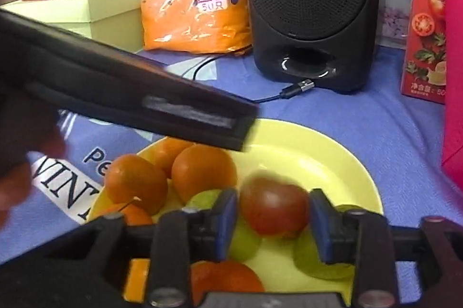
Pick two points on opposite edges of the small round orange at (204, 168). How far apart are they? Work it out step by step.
True size ≈ 4.0 cm
Edges: (171, 180), (232, 159)
Apparent size = √((232 - 171)² + (180 - 159)²) = 65 px
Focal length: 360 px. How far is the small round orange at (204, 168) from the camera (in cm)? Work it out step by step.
Depth = focal length · true size / apparent size = 360 · 4.0 / 65 = 22.2 cm
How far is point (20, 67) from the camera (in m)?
0.088
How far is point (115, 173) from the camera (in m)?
0.211
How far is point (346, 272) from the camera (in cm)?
17.0
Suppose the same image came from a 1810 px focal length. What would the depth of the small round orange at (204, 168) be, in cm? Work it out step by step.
Depth = focal length · true size / apparent size = 1810 · 4.0 / 65 = 111.4 cm
